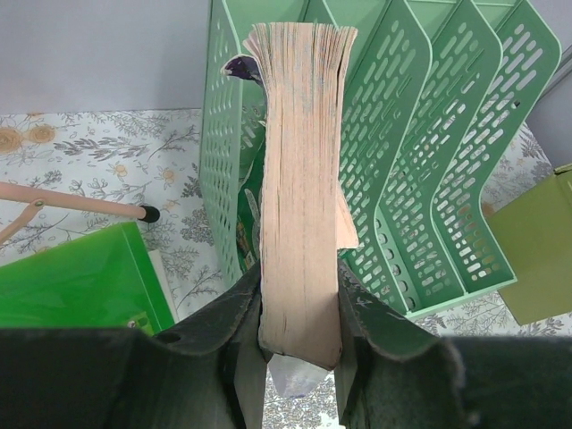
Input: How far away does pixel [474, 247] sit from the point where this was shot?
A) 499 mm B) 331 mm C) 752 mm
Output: A)
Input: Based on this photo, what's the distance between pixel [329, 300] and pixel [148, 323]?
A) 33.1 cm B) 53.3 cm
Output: A)
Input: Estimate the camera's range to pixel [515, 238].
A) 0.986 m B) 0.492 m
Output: B)
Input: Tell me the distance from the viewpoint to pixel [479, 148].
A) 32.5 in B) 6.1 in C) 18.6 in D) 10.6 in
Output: C)
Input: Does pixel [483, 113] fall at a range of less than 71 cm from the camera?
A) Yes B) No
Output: A)
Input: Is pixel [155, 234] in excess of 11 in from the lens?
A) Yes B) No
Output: A)
